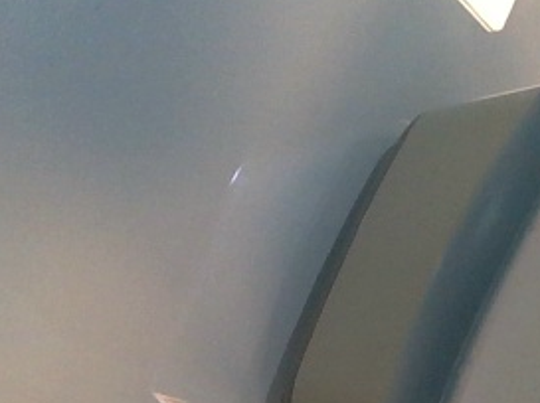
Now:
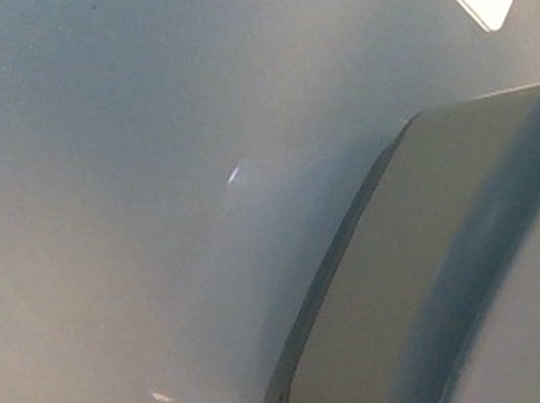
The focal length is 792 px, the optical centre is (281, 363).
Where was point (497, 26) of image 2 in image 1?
[499, 27]
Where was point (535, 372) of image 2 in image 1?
[539, 379]
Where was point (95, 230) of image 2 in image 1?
[98, 230]
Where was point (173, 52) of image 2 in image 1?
[175, 53]
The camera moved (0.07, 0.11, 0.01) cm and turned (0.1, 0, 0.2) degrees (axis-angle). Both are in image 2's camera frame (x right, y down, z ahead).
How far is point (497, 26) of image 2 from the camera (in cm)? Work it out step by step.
In image 1: (499, 27)
Lens distortion: small
With the camera's turn undone = (499, 27) rotated by (-0.1, 0, -0.2) degrees = (498, 28)
Parallax in y = 28 - 26 = 2 px, too small to triangulate
Estimated depth: about 53.7 cm
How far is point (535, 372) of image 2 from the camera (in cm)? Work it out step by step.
In image 1: (539, 379)
Lens distortion: small
With the camera's turn undone = (539, 379) rotated by (-0.1, 0, -0.2) degrees = (539, 379)
Parallax in y = 379 - 372 = 7 px, too small to triangulate
Estimated depth: about 11.9 cm
